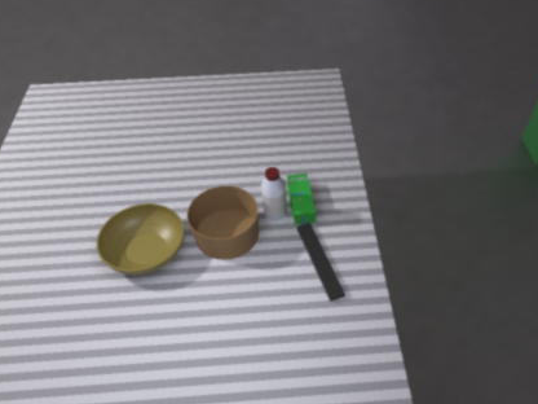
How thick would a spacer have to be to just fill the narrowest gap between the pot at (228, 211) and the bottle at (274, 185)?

approximately 2 cm

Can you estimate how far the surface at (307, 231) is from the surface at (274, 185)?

approximately 12 cm

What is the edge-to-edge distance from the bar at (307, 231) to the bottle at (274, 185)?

approximately 5 cm

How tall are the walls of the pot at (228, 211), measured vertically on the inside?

approximately 7 cm

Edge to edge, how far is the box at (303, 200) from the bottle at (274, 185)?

approximately 1 cm

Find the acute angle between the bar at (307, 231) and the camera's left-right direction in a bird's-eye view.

approximately 73 degrees

